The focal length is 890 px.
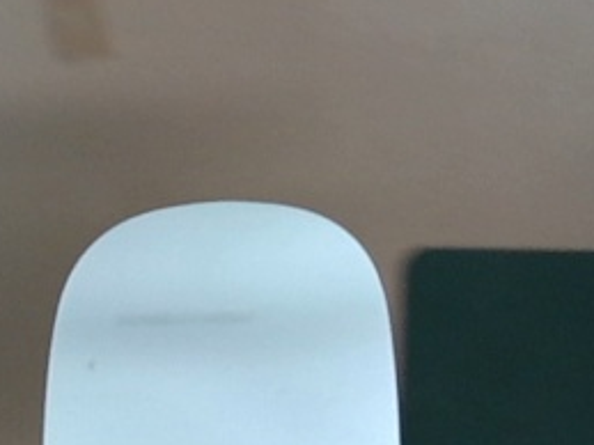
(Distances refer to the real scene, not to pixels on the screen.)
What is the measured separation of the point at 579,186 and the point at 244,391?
0.278 metres

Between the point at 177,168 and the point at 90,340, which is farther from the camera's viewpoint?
the point at 177,168

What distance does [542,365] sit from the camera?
0.401 metres

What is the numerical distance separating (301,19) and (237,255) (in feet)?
0.786

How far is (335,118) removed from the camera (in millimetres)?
379

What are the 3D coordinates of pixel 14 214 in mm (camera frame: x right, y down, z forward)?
(-124, -4, 390)

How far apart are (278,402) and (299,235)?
28 millimetres

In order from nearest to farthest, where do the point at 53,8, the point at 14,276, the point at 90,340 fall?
the point at 90,340 < the point at 53,8 < the point at 14,276

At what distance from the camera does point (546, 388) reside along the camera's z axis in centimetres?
40.4

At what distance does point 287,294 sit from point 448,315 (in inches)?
10.29

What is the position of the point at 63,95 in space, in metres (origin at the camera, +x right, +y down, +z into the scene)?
(-0.100, -0.054, 0.378)

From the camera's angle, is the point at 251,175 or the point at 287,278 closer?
the point at 287,278

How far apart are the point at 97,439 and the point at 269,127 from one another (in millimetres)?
252

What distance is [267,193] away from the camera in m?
0.386

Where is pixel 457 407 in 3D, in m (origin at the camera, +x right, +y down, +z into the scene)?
(0.073, 0.084, 0.406)

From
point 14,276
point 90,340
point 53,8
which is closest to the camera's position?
point 90,340

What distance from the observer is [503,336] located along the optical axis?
399 millimetres

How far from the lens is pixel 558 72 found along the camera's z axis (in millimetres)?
373

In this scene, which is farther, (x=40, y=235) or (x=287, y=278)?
(x=40, y=235)

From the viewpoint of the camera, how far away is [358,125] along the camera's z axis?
379 mm

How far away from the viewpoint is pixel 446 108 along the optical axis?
1.238 ft

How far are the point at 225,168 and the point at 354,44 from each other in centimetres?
7.6

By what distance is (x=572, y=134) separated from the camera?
1.244 feet
